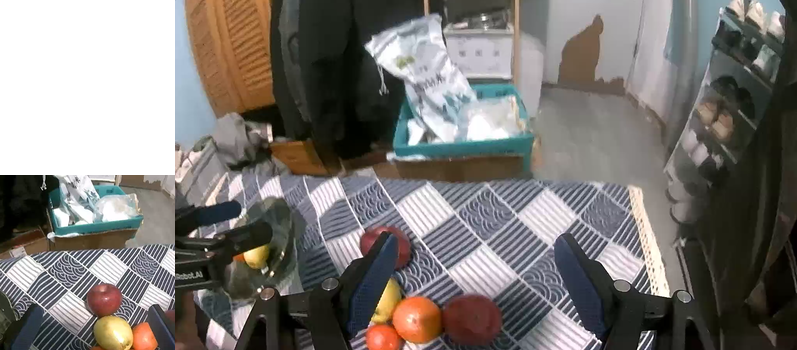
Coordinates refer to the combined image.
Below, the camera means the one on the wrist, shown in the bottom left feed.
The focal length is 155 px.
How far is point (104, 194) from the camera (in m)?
0.713
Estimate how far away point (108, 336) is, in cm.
24.2
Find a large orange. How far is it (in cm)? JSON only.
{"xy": [144, 337], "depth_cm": 25.2}
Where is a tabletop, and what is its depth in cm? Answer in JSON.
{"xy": [57, 275], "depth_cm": 35.3}
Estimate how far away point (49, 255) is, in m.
0.373
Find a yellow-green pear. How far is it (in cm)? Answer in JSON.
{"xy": [112, 333], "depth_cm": 24.3}
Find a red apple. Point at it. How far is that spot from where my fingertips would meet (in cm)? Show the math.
Where the fingertips would meet: pixel (93, 303), depth ~ 13.1 cm
Red apple: pixel (104, 299), depth ~ 28.0 cm
Forward = object depth - fingertip depth = 28.0 - 13.1 = 14.9 cm
Right of the fingertips ~ 1.9 cm
Down from the fingertips ~ 3.3 cm
Straight-line distance = sqrt(forward**2 + right**2 + down**2) = sqrt(14.9**2 + 1.9**2 + 3.3**2) = 15.4 cm
